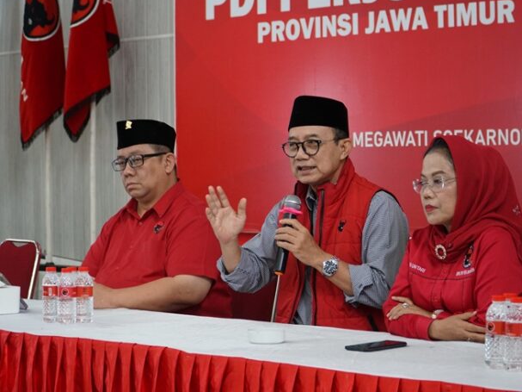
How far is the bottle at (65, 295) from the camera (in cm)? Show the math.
Edges: (66, 267), (66, 323)
Actual span ≈ 16.9 cm
Span in the image = 323 − 267 = 56 px
Focal length ≈ 1260 px
Depth = focal length × actual span ÷ span in the image = 1260 × 16.9 ÷ 56 = 380.2 cm
